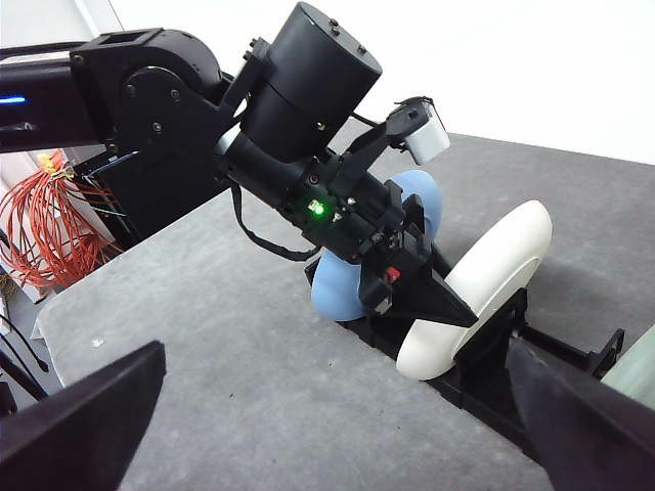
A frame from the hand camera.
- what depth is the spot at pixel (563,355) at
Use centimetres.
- 46.2 centimetres.
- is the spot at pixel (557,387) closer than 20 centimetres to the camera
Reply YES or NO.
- YES.
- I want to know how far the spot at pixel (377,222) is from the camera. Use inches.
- 12.4 inches.
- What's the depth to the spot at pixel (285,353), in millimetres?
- 578 millimetres.
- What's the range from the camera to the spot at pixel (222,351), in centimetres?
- 61.4 centimetres.
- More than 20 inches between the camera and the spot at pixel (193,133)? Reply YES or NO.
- NO.
